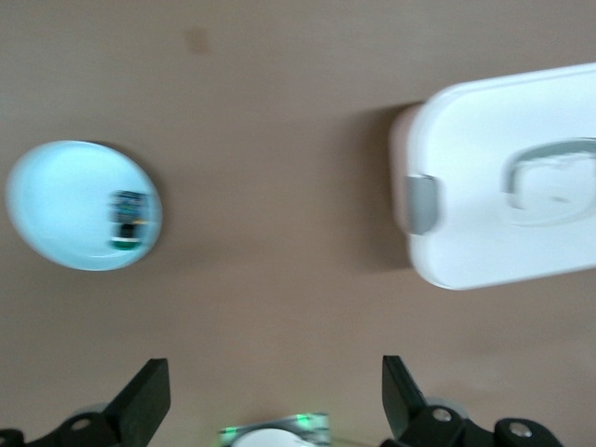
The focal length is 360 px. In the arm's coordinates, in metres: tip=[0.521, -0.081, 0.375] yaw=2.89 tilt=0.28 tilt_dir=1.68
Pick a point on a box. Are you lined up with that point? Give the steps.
Box: pixel (503, 187)
Going straight down, the gripper lands at: (265, 180)
Gap right in the picture: about 0.257 m
Gap up in the picture: about 0.015 m
Picture right, in the arm's axes = (cos(yaw), sin(yaw)) = (cos(2.89), sin(2.89)) = (-0.969, 0.249)
Picture up, in the arm's axes = (-sin(yaw), cos(yaw)) = (-0.249, -0.969)
Move = gap right * picture right + gap up * picture up = 0.257 * (-0.969, 0.249) + 0.015 * (-0.249, -0.969) = (-0.253, 0.049) m
Goal = tip + move = (0.521, -0.081) + (-0.253, 0.049) = (0.268, -0.032) m
Length of the move = sqrt((-0.253)^2 + 0.049^2) = 0.258 m
Lined up (within 0.02 m)? 0.258 >= 0.02, so no
